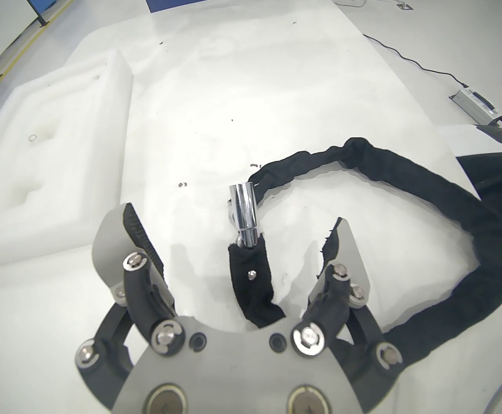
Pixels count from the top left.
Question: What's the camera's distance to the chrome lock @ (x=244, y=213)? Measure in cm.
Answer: The chrome lock @ (x=244, y=213) sits about 13 centimeters away.

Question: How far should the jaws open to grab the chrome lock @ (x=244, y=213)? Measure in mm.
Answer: 18 millimeters, roughly.

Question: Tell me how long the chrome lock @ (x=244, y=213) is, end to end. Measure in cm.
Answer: Around 5 centimeters, longest side.

